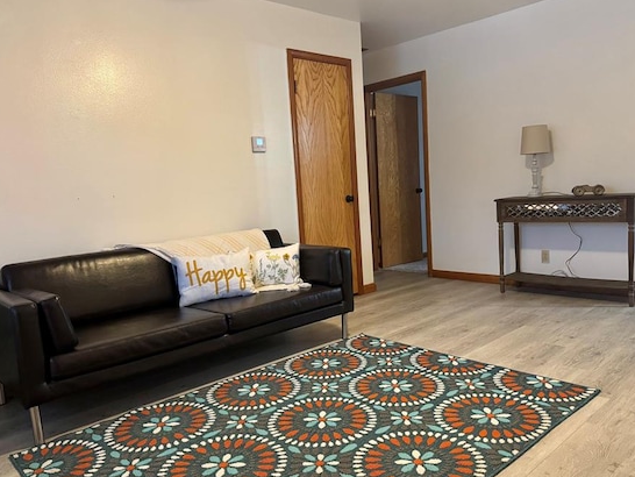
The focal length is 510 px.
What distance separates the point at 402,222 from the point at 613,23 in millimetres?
2999

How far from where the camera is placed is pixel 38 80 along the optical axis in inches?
113

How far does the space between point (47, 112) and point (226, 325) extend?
160 cm

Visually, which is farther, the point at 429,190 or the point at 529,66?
the point at 429,190

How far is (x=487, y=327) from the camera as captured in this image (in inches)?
137

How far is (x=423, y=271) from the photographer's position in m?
5.73

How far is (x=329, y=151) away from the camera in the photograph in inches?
175

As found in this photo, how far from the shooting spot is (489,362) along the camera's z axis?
9.25 ft

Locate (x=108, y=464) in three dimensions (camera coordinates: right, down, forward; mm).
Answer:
(-818, 887, 1971)

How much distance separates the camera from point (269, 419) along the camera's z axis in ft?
7.43

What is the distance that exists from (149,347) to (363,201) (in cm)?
274

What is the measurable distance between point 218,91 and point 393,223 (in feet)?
10.2

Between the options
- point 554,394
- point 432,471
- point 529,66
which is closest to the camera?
point 432,471

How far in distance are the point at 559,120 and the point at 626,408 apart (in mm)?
2837

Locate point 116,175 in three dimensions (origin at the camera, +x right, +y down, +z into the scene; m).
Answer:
(-1.26, -0.40, 3.18)

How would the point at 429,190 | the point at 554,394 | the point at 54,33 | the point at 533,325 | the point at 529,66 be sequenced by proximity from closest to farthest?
the point at 554,394 < the point at 54,33 < the point at 533,325 < the point at 529,66 < the point at 429,190

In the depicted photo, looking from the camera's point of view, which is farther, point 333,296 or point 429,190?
point 429,190

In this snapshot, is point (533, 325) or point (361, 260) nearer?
point (533, 325)

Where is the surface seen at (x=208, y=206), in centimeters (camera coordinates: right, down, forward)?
(-78, -23, 363)

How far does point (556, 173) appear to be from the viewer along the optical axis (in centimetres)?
438

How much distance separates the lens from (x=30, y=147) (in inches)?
112

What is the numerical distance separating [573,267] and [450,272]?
1230 millimetres

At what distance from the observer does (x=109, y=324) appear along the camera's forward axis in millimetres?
2661
